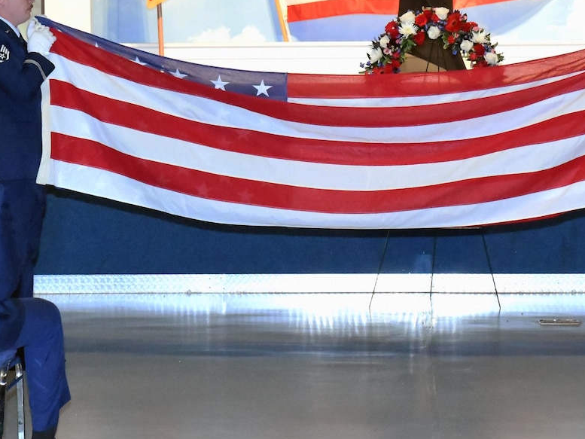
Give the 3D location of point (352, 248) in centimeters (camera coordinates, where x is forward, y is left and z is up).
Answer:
(793, -31, -15)

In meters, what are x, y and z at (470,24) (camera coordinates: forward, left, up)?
(7.45, -0.88, 0.96)

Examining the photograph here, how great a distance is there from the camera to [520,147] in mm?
6701

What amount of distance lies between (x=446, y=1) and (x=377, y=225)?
1742mm

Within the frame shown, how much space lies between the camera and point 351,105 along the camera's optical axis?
6819 millimetres

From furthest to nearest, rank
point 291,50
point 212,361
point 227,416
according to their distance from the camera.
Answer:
point 291,50 → point 212,361 → point 227,416

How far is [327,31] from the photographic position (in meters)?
11.7

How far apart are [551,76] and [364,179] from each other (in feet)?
3.11

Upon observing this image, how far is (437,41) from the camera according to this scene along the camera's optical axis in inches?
292

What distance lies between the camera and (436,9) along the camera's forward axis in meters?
7.43

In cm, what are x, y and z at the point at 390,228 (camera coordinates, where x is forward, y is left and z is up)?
(691, -45, -4)

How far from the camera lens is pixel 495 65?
7.02 m

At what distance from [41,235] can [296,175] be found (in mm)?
1785

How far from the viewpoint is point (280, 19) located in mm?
11648

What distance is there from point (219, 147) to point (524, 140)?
4.45 feet

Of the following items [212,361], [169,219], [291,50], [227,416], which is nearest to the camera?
[227,416]

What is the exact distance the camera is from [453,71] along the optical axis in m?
6.97

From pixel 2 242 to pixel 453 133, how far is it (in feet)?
9.28

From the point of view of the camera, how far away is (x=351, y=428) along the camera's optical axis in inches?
205

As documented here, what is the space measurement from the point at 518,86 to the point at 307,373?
5.40 feet

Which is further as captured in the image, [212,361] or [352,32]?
[352,32]

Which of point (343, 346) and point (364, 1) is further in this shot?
point (364, 1)

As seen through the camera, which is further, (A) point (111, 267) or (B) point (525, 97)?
(A) point (111, 267)
